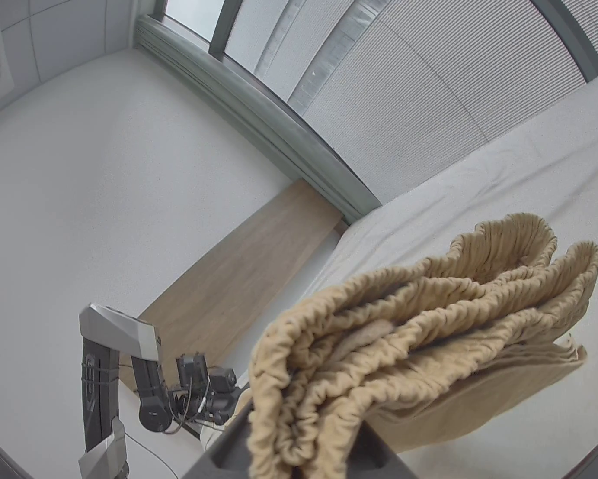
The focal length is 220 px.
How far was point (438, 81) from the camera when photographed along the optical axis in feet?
2.78

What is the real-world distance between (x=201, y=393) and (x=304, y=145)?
1312mm

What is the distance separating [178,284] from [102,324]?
684 mm

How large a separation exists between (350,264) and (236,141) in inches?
45.00

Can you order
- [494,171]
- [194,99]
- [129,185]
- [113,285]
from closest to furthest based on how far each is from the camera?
1. [494,171]
2. [113,285]
3. [129,185]
4. [194,99]

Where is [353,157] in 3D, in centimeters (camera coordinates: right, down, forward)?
(34.0, -51.3, 136.2)

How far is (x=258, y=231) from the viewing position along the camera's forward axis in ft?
3.98

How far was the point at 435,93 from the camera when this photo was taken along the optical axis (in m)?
0.89

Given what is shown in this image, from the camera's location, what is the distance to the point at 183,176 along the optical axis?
1.19 m

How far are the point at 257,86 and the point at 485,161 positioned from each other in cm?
135.2

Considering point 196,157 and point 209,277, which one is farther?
point 196,157

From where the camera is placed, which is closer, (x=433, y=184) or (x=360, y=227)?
(x=433, y=184)

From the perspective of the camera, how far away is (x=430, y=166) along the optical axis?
1.10 meters

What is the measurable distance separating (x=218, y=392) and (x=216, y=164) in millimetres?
1293

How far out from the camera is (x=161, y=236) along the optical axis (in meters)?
1.00

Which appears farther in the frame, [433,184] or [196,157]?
[196,157]

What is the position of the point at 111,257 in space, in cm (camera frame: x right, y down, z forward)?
(-86.0, 5.8, 84.4)

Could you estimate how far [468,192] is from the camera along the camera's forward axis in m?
0.61

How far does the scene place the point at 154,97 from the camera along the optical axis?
1274 millimetres

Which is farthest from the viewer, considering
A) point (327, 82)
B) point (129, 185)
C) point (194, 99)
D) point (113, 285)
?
point (194, 99)

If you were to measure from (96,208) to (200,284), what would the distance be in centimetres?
66.8

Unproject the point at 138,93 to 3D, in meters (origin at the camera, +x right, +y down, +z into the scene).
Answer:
(-1.096, -1.047, 1.218)

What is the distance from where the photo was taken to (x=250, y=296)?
1.03 m
